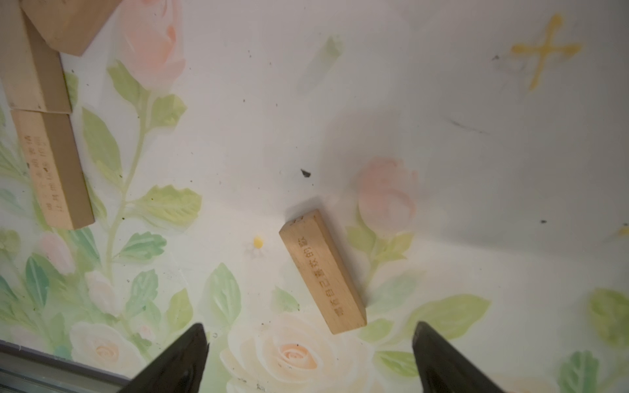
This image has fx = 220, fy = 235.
Q: In the left-right direction, how far is the wood block at pixel (x=68, y=22) from the fingers in inches? Roughly is fine.
A: Best guess: 5 inches to the left.
Q: Does the wooden block at pixel (x=304, y=233) lie closer than 1 inch to the tips of the claw?
A: Nope
Q: Along the approach axis only, how far from the fingertips to the wood block at pixel (x=68, y=22) in inches? Roughly is fine.
A: I'd say 4 inches.
Q: How far up or down in the gripper frame must the TCP shift to be aligned with the wood block at pixel (x=68, y=22) in inches? Roughly is fine.
A: 5 inches up in the tool frame.
